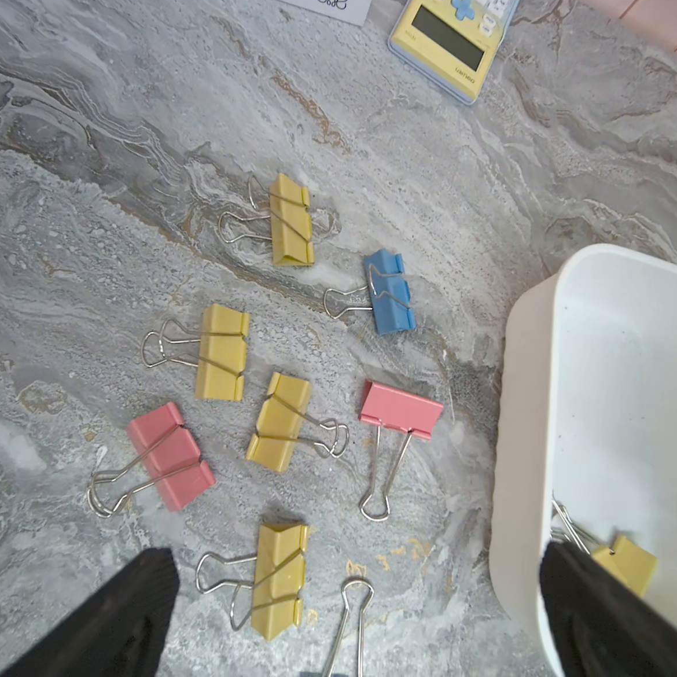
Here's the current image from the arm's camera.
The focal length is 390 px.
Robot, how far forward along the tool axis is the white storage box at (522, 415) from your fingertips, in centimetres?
13.1 cm along the approach axis.

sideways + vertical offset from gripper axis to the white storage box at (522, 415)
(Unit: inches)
To center the white storage box at (522, 415) on the tool axis, the gripper moves 4.0 in to the right and 2.4 in down.

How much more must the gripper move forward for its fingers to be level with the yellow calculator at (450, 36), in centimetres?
30.0 cm forward.

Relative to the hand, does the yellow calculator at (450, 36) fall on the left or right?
Easy: right.

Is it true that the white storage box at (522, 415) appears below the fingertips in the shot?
No.

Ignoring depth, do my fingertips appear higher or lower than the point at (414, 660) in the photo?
The fingertips are higher in the photo.

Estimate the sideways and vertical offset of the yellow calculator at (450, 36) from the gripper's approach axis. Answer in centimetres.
Move the gripper 7.1 cm to the right and 14.7 cm up.

